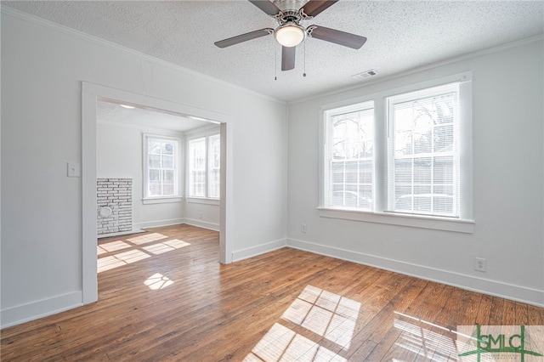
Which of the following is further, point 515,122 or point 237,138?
point 237,138

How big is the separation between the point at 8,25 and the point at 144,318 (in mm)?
2786

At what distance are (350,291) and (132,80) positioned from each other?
3.40 m

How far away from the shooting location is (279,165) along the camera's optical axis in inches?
187

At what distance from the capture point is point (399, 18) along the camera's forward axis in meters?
2.32

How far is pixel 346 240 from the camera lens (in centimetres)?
407

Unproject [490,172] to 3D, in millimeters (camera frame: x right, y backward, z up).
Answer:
(2390, -2871, 98)

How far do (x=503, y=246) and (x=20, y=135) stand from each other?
4.82 metres

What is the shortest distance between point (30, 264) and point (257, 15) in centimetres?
299

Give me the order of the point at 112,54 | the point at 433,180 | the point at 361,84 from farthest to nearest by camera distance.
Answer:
the point at 361,84, the point at 433,180, the point at 112,54

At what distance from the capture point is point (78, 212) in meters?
2.58

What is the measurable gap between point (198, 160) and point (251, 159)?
3166mm

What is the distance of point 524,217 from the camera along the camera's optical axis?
106 inches

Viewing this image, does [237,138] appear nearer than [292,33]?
No

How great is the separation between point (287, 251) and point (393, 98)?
290cm

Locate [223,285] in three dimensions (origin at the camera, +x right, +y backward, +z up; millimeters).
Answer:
(-580, -3107, -1235)

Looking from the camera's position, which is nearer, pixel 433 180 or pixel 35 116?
pixel 35 116

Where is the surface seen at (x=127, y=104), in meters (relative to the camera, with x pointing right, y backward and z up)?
(-1.61, -2.93, 0.86)

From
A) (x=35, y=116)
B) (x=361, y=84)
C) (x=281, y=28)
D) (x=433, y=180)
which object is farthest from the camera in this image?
(x=361, y=84)

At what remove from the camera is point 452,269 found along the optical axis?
3104 mm

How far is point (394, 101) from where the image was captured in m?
3.61

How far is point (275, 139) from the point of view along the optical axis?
15.4 ft

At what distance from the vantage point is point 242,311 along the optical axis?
2.49 meters
